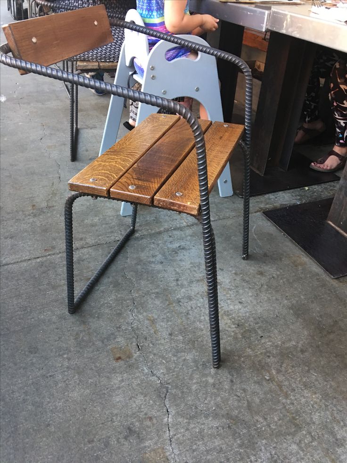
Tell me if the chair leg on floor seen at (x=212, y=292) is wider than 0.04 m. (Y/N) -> N
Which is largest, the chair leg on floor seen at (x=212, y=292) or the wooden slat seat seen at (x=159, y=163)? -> wooden slat seat
